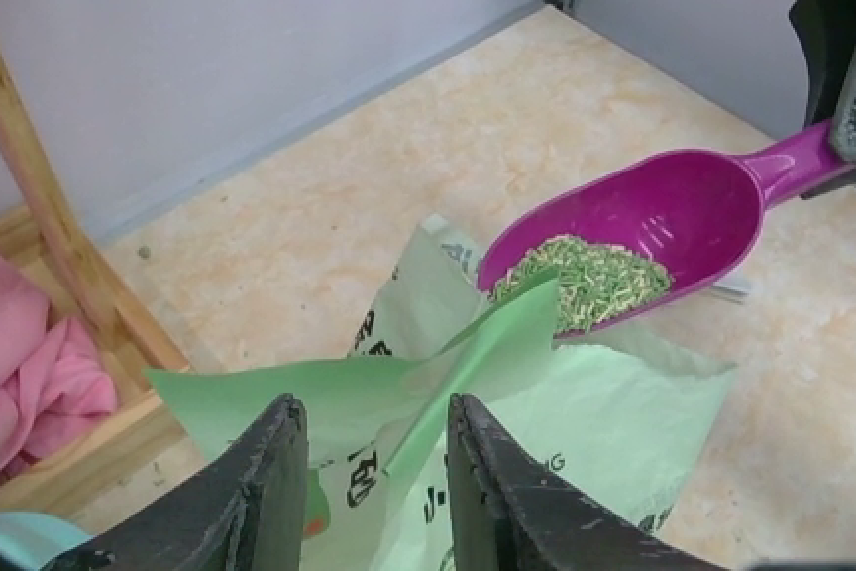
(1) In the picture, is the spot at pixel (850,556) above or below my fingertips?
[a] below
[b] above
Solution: [a] below
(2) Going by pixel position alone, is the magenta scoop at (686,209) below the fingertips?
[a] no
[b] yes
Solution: [a] no
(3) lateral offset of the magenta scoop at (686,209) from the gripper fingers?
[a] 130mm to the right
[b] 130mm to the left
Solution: [a] 130mm to the right
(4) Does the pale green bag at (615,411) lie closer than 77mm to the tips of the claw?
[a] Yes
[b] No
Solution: [b] No
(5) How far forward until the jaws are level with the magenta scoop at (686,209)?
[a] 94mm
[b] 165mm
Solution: [b] 165mm
